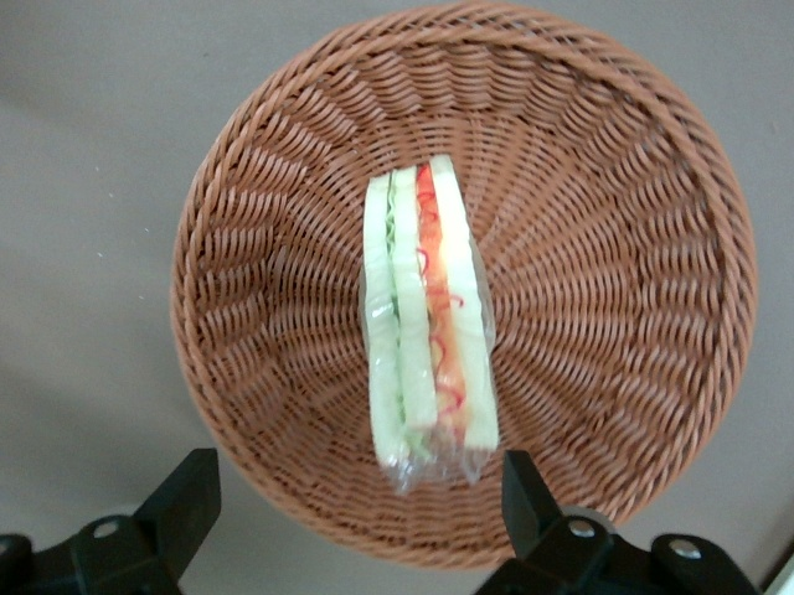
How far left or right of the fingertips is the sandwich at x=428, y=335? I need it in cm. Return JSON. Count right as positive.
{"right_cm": 2.4}
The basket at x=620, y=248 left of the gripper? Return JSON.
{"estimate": false}
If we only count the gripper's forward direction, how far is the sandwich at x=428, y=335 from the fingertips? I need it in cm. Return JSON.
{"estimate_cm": 3.4}
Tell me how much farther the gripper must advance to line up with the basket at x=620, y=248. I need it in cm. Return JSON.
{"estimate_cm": 11.8}
